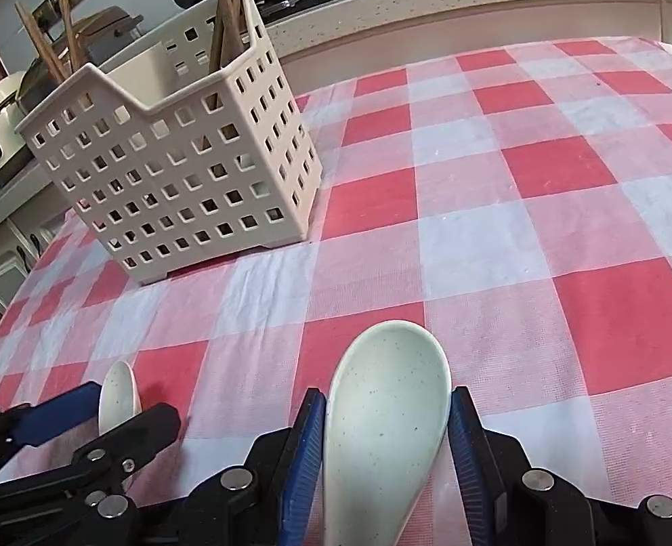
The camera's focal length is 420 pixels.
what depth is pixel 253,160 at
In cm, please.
About 20 centimeters from the camera.
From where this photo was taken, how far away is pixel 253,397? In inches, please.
I'd estimate 7 inches.
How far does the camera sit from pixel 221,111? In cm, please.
Around 18 centimeters.
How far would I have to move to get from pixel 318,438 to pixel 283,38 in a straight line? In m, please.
Roughly 0.43 meters.
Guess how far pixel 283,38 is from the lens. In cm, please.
Around 41 centimeters.
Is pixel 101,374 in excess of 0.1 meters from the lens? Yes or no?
Yes
